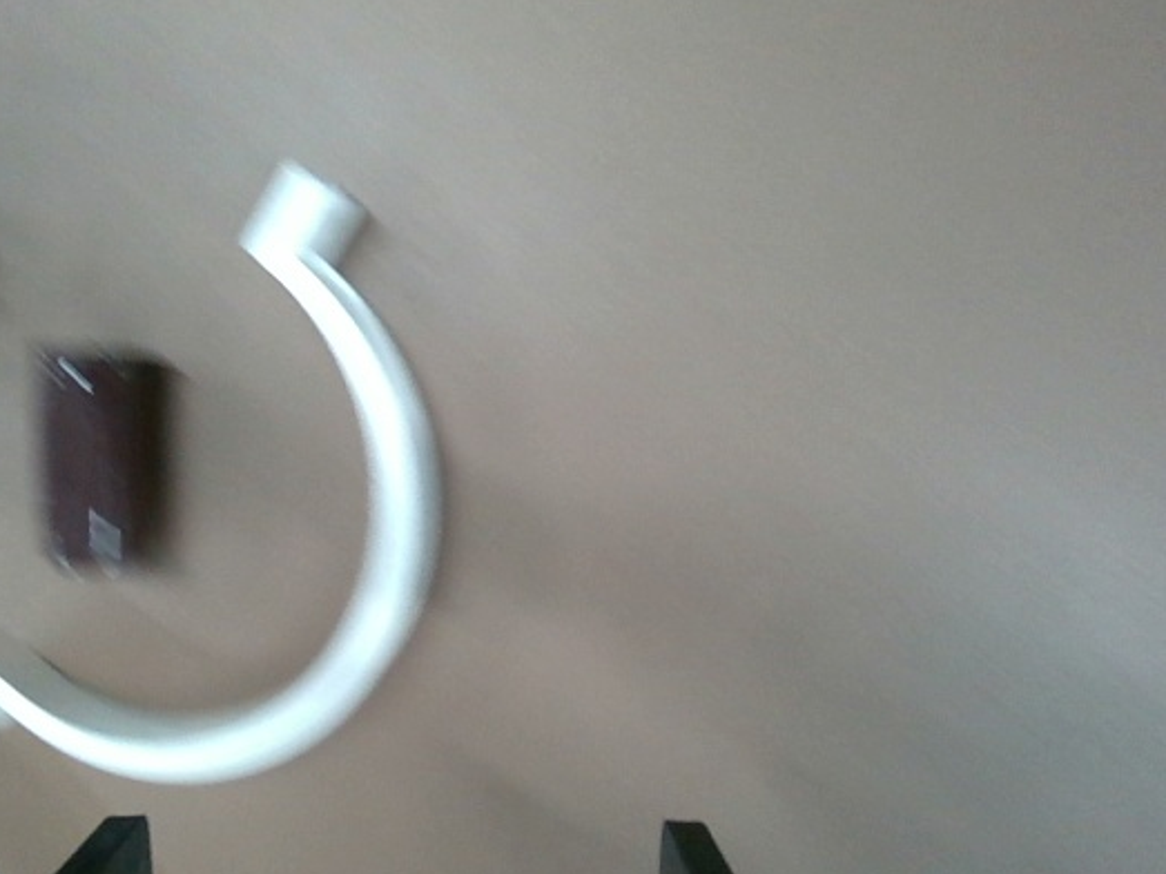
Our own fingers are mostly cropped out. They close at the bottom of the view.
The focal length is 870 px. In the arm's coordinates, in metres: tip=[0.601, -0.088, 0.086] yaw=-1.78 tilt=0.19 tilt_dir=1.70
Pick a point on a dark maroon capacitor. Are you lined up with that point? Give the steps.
Dark maroon capacitor: pixel (103, 395)
Going straight down, the gripper lands at: (478, 708)
Gap right in the image: about -0.098 m
Gap up in the image: about 0.092 m
Image right, in the arm's axes = (cos(yaw), sin(yaw)) = (cos(-1.78), sin(-1.78)) = (-0.208, -0.978)
Image up, in the arm's axes = (-sin(yaw), cos(yaw)) = (0.978, -0.208)
Move = gap right * image right + gap up * image up = -0.098 * (-0.208, -0.978) + 0.092 * (0.978, -0.208) = (0.110, 0.077) m
New position = tip + move = (0.601, -0.088) + (0.110, 0.077) = (0.711, -0.011) m
Distance to move = sqrt(0.110^2 + 0.077^2) = 0.134 m
Lined up (within 0.02 m)? 0.134 >= 0.02, so no
